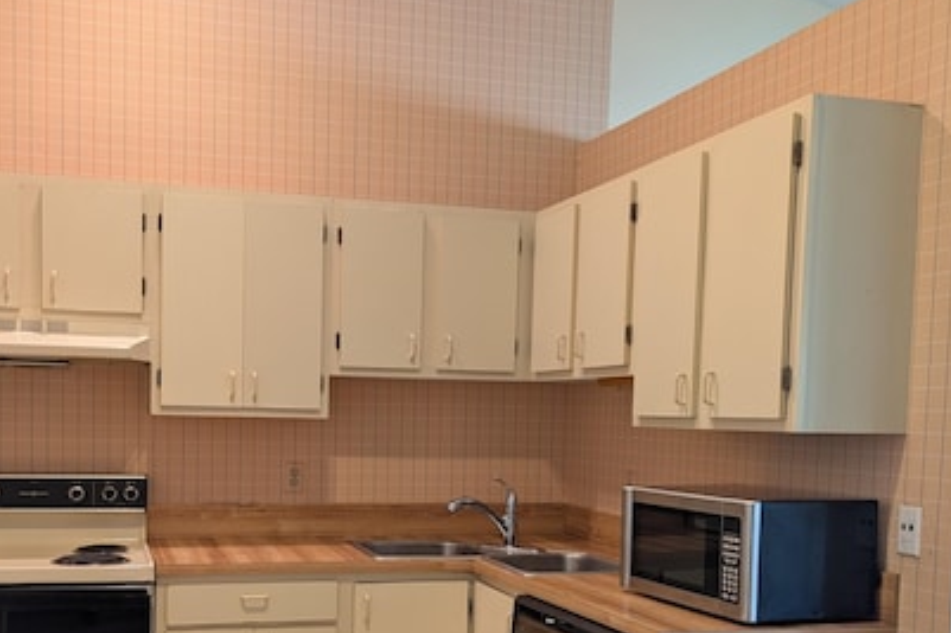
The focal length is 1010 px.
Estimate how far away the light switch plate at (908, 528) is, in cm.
239.1
